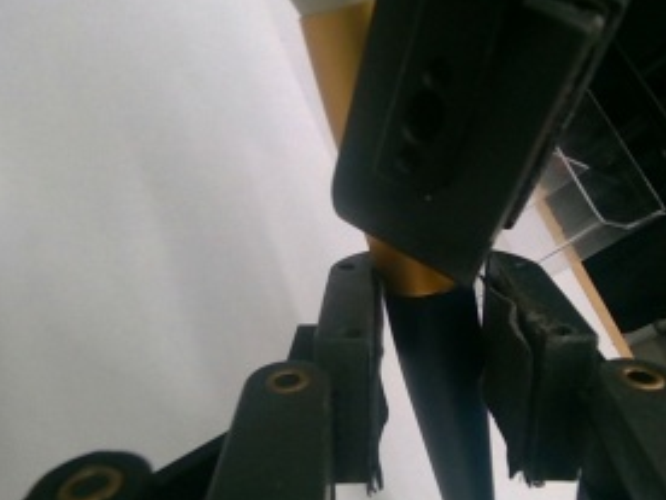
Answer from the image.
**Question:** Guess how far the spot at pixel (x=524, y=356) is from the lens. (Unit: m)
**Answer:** ~0.073m

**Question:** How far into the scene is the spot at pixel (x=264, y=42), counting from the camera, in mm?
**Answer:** ~286mm

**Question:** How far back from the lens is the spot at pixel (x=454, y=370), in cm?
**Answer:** ~9.1cm

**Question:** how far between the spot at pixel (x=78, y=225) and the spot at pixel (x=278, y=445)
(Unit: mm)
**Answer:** ~129mm

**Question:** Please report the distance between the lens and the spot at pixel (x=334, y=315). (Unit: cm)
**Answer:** ~8.0cm

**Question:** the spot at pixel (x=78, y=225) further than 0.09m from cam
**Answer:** Yes

